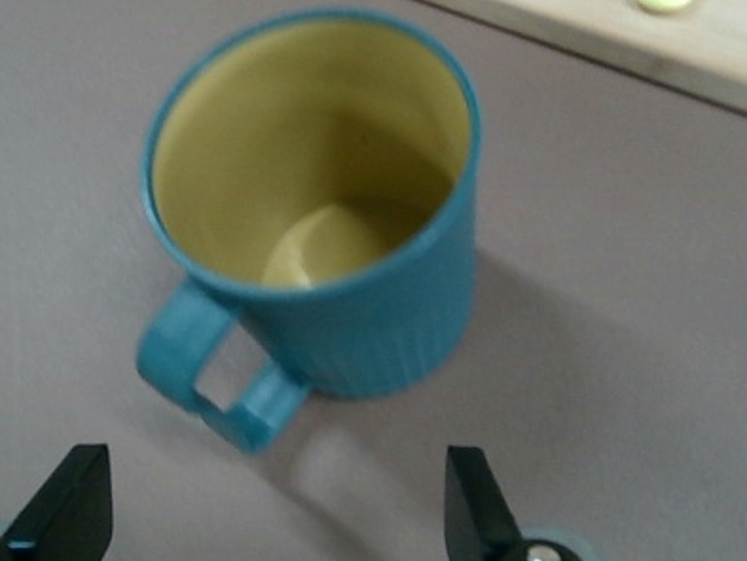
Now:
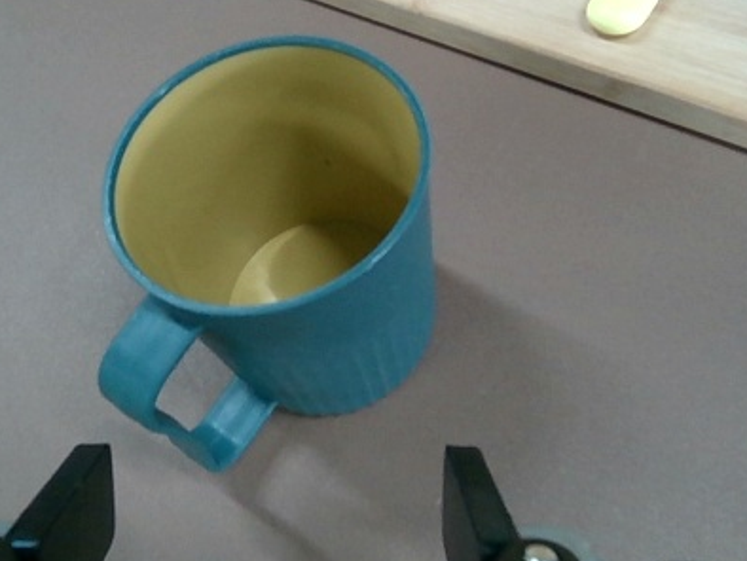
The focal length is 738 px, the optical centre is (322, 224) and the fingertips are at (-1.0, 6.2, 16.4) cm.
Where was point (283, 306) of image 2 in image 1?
[324, 289]
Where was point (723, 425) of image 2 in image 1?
out of view
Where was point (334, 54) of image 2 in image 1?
[379, 29]
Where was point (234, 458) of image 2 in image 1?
[268, 440]
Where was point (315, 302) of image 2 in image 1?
[359, 287]
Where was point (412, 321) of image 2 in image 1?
[453, 305]
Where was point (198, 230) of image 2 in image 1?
[233, 208]
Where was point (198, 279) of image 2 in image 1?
[232, 258]
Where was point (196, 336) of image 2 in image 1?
[234, 317]
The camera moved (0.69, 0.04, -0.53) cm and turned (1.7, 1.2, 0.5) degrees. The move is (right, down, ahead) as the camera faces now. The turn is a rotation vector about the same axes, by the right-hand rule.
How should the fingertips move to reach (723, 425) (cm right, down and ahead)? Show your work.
Match in image 1: out of view, so can't triangulate
Depth by eye: about 22.1 cm
Right of the camera = (x - centre x) * depth / focal length = (723 - 322) * 22.1 / 738 = 12.0 cm
Down from the camera = (y - centre y) * depth / focal length = (425 - 224) * 22.1 / 738 = 6.0 cm
From the fingertips = (right, down, depth) - fingertips = (12.0, 6.0, 22.1) - (-1.0, 6.2, 16.4) = (13.0, -0.2, 5.7) cm
Between the fingers? no
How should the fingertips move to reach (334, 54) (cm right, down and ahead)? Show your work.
Match in image 1: (379, 29)
Lens distortion: small
Without the rotation = (379, 29) rotated by (-1.7, -1.2, -0.5) degrees = (362, 52)
Shift in x = 362 - 334 = 28 px
Pixels from centre = 362 - 322 = 40 px
Depth = (focal length * move right - pixels from centre * move ahead) / shift = (738 * 0.69 - 40 * (-0.53)) / 28 = (509.22 - (-21.2)) / 28 = 530.42 / 28 = 18.9 cm
Right of the camera = (x - centre x) * depth / focal length = (334 - 322) * 18.9 / 738 = 0.3 cm
Down from the camera = (y - centre y) * depth / focal length = (54 - 224) * 18.9 / 738 = -4.4 cm
From the fingertips = (right, down, depth) - fingertips = (0.3, -4.4, 18.9) - (-1.0, 6.2, 16.4) = (1.3, -10.6, 2.5) cm
Between the fingers? no
